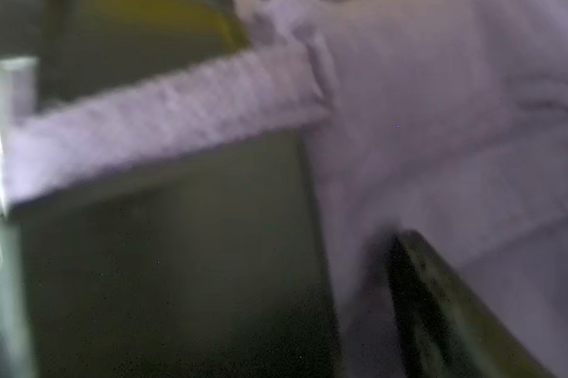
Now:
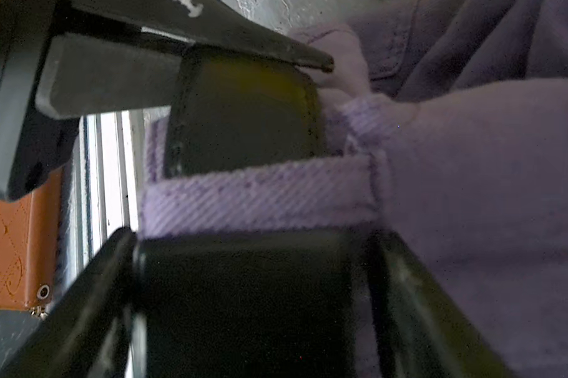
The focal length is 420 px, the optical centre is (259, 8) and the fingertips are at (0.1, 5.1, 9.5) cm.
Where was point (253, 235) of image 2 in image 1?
[179, 160]
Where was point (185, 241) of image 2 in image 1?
[81, 191]
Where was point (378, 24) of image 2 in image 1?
out of view
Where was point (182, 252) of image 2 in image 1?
[78, 207]
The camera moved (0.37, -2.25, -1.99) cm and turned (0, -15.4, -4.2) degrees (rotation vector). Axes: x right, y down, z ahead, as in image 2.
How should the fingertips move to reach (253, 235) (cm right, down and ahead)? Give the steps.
In image 1: (179, 160)
Lens distortion: small, but non-square pixels can throw off triangulation
Estimated depth ≈ 7.9 cm
Right of the camera ≈ -0.1 cm
Down from the camera ≈ 4.0 cm
From the fingertips = (right, down, depth) - fingertips = (-0.1, 4.0, 7.9) - (0.1, 5.1, 9.5) = (-0.2, -1.1, -1.6) cm
Between the fingers? maybe
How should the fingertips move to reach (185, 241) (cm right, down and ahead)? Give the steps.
In image 1: (81, 191)
Lens distortion: small, but non-square pixels can throw off triangulation
Estimated depth ≈ 7.9 cm
Right of the camera ≈ -1.4 cm
Down from the camera ≈ 4.1 cm
From the fingertips = (right, down, depth) - fingertips = (-1.4, 4.1, 7.9) - (0.1, 5.1, 9.5) = (-1.5, -1.0, -1.6) cm
Between the fingers? maybe
